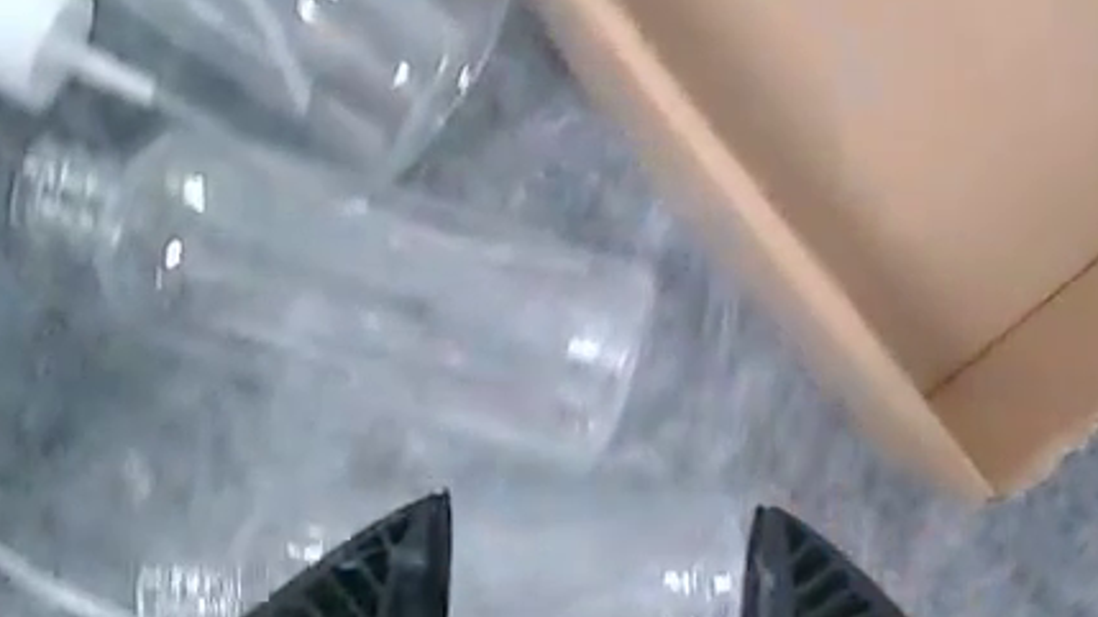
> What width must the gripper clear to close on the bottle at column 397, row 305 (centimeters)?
About 4.2 cm.
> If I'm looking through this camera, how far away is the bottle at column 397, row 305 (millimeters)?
About 244 mm.
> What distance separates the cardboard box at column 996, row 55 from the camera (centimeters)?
About 25.4 cm.
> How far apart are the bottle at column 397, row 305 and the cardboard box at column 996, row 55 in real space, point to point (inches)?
About 5.6 in.
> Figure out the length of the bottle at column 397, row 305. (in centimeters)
About 13.3 cm.
